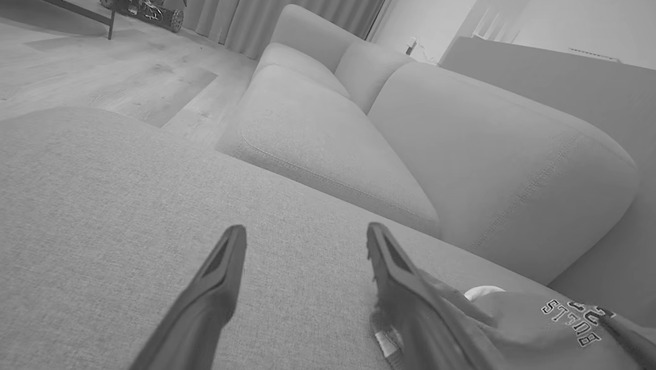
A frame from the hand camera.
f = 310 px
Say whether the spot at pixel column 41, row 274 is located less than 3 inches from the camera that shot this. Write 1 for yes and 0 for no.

0

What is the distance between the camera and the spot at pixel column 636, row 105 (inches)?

33.2 inches.

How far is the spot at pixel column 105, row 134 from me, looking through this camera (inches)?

13.8 inches.

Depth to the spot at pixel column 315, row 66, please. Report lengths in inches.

87.6 inches.

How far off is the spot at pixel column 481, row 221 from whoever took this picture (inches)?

29.4 inches.

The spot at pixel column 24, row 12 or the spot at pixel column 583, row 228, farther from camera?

The spot at pixel column 24, row 12.

